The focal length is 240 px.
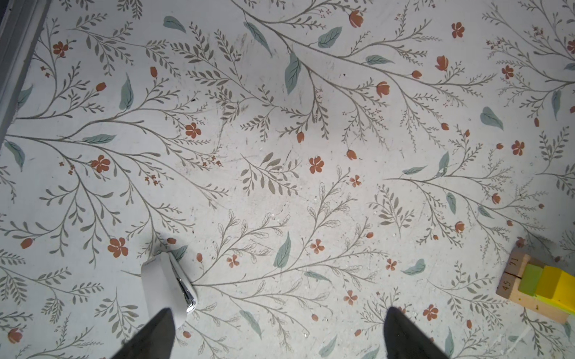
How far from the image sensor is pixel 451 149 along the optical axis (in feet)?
0.912

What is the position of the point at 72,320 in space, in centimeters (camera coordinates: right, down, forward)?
(-20.4, 12.5, 22.1)

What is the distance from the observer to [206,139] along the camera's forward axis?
9.48 inches

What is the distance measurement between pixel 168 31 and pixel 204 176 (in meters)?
0.137

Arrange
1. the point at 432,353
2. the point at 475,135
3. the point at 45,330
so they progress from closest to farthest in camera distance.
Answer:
the point at 432,353 → the point at 45,330 → the point at 475,135

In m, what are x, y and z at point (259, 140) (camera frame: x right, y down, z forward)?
(-0.028, -0.037, 0.248)

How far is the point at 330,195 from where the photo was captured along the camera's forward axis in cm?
25.8

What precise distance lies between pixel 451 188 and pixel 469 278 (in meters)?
0.097

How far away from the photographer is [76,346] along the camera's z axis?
221 millimetres

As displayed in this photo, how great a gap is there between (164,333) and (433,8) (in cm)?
36.1

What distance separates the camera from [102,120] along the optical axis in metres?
0.227

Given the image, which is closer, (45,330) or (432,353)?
(432,353)

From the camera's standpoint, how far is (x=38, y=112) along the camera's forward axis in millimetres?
220

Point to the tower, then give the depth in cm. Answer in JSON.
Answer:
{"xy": [546, 288], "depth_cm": 24.8}

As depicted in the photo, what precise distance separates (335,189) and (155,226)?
184 millimetres

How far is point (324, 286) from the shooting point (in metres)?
0.256

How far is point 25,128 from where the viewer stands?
218mm

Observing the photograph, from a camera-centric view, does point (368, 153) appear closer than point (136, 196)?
No
